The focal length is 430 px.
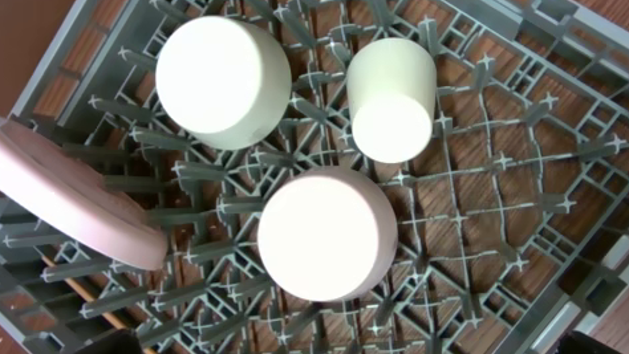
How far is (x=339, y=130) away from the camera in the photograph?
1.356 feet

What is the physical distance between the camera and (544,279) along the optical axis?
1.175 feet

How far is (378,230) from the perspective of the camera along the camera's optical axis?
32.6cm

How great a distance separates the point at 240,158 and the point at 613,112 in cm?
34.4

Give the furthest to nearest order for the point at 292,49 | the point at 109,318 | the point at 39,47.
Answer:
the point at 39,47 > the point at 109,318 > the point at 292,49

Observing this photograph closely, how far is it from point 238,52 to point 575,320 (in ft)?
1.067

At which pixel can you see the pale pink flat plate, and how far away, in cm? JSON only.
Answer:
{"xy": [47, 186], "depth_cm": 28.8}

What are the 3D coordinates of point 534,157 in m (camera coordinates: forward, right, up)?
(0.362, 0.192, 0.017)

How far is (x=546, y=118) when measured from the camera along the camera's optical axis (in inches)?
14.34

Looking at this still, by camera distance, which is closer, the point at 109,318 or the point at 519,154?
the point at 519,154

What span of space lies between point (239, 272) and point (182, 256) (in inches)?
2.69

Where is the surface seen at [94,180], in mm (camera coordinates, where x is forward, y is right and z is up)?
(378, -184, -4)

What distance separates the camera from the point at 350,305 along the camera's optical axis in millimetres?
398

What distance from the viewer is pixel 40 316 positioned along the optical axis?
1.432 feet

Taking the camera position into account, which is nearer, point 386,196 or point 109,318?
point 386,196

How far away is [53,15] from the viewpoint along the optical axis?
0.514 m

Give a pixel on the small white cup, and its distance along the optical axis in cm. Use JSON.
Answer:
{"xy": [390, 98], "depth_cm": 29.5}

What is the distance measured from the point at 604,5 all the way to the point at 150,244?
0.434m

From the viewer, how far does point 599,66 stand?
1.042 ft
